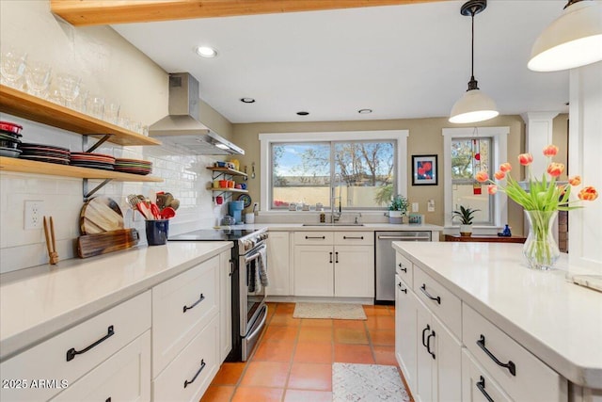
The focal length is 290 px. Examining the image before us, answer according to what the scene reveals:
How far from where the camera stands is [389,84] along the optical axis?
9.16ft

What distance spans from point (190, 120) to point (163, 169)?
48 centimetres

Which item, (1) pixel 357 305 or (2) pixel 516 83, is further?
(1) pixel 357 305

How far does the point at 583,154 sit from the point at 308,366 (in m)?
2.08

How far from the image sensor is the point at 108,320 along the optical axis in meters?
0.96

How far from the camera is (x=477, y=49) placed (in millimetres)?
2158

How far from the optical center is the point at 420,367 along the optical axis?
1.50m

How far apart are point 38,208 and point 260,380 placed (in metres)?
1.67

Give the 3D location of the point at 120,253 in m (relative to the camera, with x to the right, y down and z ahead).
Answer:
(-1.06, 0.31, 1.69)

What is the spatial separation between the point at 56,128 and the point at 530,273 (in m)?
2.34

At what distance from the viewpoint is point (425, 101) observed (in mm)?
3270

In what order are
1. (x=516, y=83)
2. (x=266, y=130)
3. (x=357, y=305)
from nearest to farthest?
(x=516, y=83) → (x=357, y=305) → (x=266, y=130)

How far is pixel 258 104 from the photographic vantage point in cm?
337

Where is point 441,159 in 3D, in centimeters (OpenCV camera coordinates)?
(194, -57, 394)

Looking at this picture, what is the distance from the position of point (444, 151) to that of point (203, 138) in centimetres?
319

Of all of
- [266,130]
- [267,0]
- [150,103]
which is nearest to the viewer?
[267,0]

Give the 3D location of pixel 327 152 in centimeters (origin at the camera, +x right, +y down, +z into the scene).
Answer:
(40, -71, 424)

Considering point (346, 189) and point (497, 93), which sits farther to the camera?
point (346, 189)

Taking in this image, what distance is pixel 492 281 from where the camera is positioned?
1.10m

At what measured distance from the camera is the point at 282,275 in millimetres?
3488

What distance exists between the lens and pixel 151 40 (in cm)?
201

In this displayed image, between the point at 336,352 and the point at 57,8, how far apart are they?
2.84 meters

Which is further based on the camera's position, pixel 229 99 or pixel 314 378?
pixel 229 99
